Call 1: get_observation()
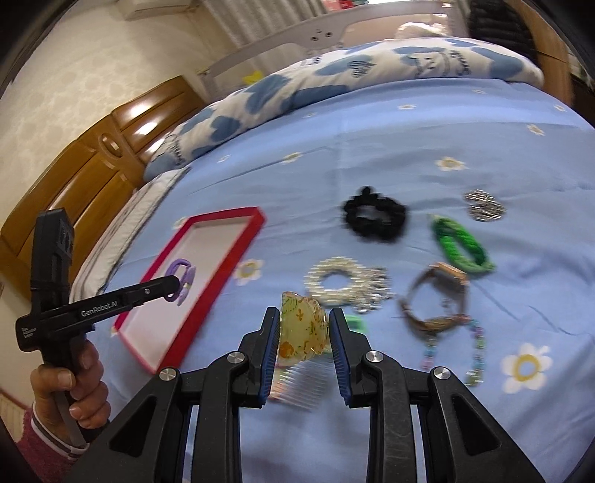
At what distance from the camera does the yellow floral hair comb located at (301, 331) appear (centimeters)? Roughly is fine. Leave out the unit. 12
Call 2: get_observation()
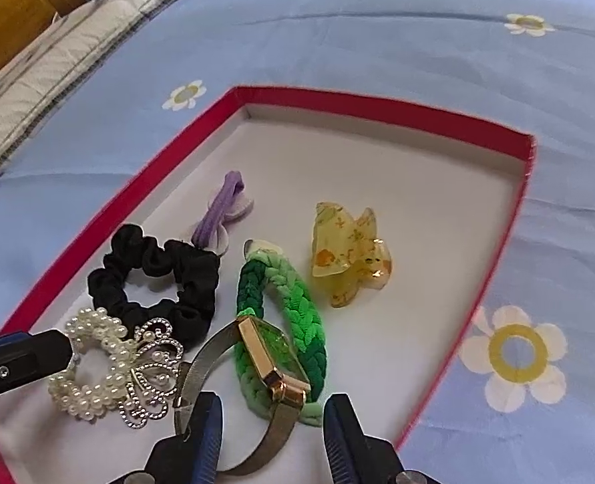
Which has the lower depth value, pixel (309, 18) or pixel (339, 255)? pixel (339, 255)
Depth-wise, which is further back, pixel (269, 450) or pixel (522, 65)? pixel (522, 65)
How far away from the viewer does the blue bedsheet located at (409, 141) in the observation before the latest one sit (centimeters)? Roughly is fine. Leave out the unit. 35
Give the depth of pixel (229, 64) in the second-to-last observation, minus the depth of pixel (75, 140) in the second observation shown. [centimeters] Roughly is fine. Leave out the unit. 80
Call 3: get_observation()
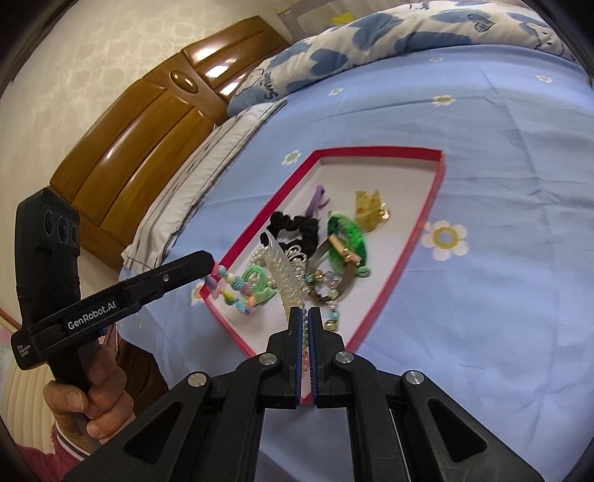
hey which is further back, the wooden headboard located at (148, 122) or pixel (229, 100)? pixel (229, 100)
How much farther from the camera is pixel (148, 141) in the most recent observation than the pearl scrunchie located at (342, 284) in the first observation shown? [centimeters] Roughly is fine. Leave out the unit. 51
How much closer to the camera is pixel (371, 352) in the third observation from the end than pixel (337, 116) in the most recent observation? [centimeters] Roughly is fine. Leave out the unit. 35
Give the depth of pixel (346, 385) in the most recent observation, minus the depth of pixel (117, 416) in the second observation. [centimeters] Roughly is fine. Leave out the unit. -10
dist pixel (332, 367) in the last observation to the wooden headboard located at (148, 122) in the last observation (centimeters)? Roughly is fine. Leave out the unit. 113
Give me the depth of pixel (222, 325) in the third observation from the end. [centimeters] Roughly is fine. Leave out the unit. 25
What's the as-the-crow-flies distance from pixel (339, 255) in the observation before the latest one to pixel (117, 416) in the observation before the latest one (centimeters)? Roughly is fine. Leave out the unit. 13
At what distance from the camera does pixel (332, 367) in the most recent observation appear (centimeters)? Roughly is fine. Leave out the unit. 7
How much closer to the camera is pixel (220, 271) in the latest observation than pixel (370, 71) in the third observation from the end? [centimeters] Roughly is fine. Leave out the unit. 42
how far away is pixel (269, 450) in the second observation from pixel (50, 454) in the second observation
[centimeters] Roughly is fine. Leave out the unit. 13
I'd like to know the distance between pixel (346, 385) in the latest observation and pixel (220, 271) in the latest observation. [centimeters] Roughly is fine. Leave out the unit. 13
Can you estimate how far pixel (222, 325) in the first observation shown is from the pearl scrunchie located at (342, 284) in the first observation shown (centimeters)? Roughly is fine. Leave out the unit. 15
